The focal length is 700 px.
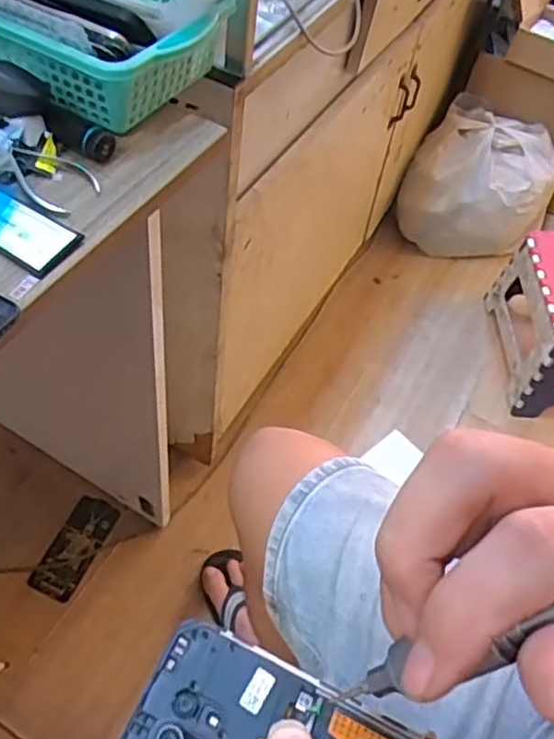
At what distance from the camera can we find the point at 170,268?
82.6 centimetres

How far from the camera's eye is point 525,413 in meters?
1.306

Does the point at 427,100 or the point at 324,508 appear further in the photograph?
the point at 427,100

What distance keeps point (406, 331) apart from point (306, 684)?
4.145ft

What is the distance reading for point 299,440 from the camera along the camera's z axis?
0.644 metres

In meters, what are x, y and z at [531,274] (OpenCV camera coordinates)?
(0.463, -0.176, 1.285)

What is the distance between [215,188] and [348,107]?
1.336 feet

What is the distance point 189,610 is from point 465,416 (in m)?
0.602

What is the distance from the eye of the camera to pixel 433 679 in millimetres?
190

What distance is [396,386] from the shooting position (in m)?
1.340

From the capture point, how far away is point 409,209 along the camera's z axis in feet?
4.956

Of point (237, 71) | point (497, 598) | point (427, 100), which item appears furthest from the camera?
point (427, 100)

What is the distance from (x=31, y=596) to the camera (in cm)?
105.2

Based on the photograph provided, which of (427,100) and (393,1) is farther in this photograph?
(427,100)

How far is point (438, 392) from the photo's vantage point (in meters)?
1.345

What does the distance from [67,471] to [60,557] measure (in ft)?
0.465

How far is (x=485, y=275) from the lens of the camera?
61.22 inches

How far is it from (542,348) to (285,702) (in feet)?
3.659

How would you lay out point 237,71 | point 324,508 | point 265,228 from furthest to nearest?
point 265,228, point 237,71, point 324,508

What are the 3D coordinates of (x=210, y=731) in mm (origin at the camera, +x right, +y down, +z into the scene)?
(-21, 110, 228)

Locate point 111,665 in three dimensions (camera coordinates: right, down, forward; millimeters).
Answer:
(-229, 403, 1007)

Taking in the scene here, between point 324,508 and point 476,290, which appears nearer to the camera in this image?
point 324,508
